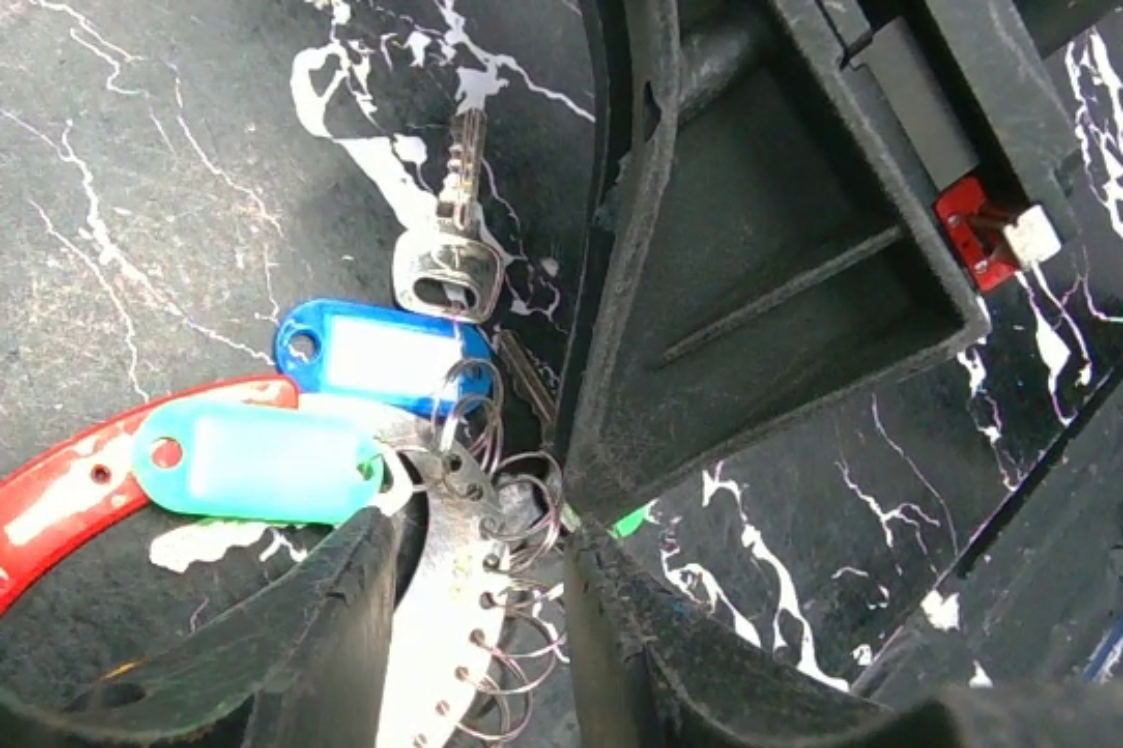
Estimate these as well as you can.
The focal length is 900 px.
Which direction, right or left, would a camera pan that heads away from the teal tag near (257, 463)?
Options: right | left
Answer:
right
If you scanned the image starting at its right edge, which would you reach last, the silver key near (456, 257) or the teal tag near (257, 463)?
Options: the teal tag | the silver key
Answer:
the teal tag
Which of the teal tag near (257, 463) or the silver key near (456, 257) leaves more empty space between itself and the bottom of the image?
Options: the silver key | the teal tag
Answer:
the silver key
Sweeping upward from the bottom border of the picture, would the teal tag near (257, 463) be reached after the silver key near (456, 257)?
Options: no | yes
Answer:
no
